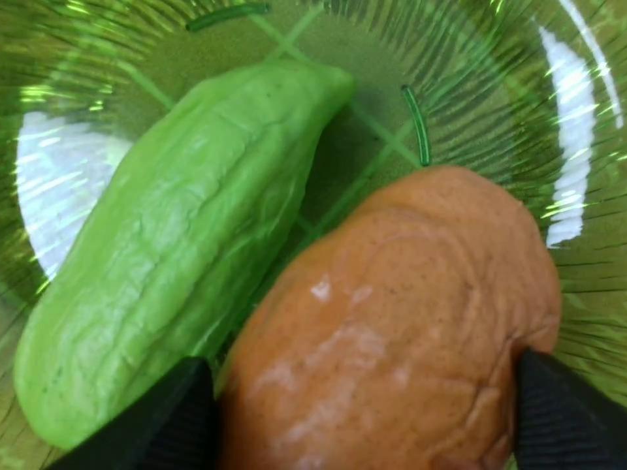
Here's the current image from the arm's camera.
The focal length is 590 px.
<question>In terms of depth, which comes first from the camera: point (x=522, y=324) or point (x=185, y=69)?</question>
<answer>Should be point (x=522, y=324).</answer>
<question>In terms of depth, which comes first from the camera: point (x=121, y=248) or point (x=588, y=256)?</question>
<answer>Should be point (x=121, y=248).</answer>
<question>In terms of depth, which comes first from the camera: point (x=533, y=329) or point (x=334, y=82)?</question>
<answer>Should be point (x=533, y=329).</answer>
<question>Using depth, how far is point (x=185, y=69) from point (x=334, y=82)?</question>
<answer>About 4.8 cm, straight-line.</answer>
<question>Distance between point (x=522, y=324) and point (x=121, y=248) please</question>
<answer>It comes to 8.6 cm.</answer>
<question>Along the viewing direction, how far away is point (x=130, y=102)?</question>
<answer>Approximately 17.4 cm.</answer>
